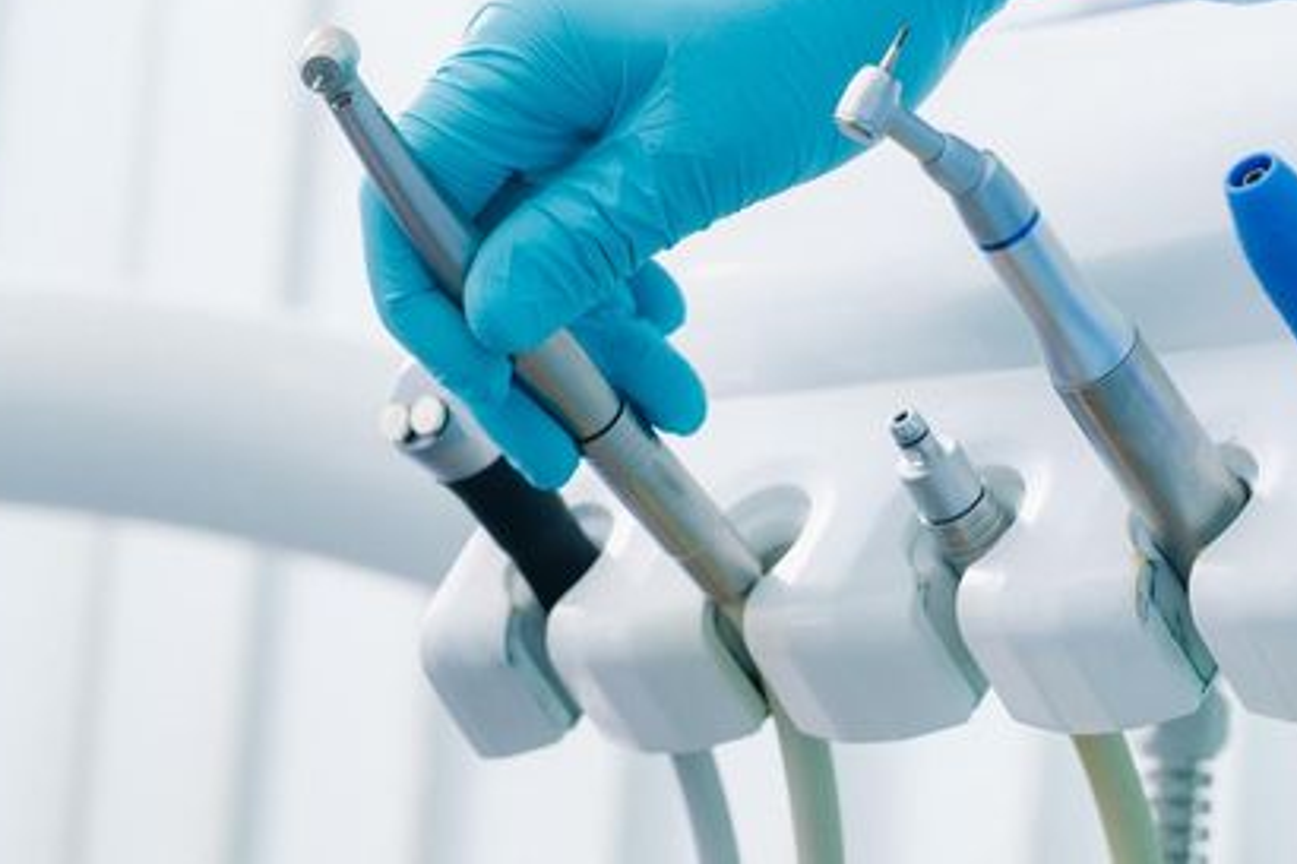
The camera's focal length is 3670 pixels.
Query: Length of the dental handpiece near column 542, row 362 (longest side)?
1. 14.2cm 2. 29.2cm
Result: 1. 14.2cm
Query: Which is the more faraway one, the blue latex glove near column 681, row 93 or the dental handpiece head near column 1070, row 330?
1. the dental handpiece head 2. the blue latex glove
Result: 2. the blue latex glove
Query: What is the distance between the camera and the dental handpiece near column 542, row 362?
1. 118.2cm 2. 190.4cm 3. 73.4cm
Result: 3. 73.4cm
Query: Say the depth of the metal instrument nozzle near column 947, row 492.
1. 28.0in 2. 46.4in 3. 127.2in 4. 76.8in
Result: 1. 28.0in
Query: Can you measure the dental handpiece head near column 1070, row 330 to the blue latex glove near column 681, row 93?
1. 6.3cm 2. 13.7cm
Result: 2. 13.7cm
